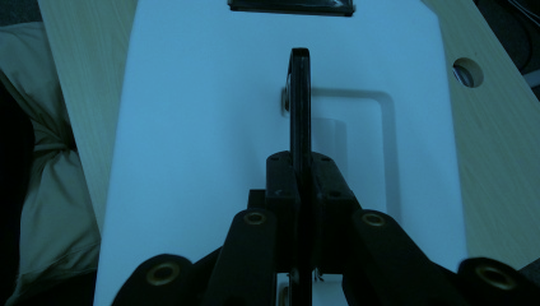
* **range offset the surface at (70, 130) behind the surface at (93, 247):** 3.2 inches
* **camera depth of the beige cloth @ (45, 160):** 15.3 inches
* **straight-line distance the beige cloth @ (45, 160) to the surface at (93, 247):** 5.8 inches
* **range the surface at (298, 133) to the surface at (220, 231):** 2.3 inches
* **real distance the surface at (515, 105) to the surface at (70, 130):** 26.7 inches
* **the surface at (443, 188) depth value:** 5.1 inches
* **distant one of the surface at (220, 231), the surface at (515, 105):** The surface at (515, 105)
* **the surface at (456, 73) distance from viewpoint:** 16.1 inches
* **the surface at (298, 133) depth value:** 3.5 inches
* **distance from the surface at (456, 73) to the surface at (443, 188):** 14.4 inches
